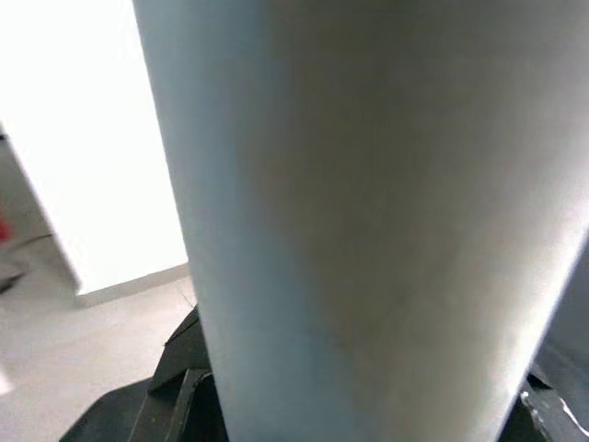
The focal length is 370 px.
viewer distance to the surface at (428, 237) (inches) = 1.8
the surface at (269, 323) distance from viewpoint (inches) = 2.1
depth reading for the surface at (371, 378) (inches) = 2.2
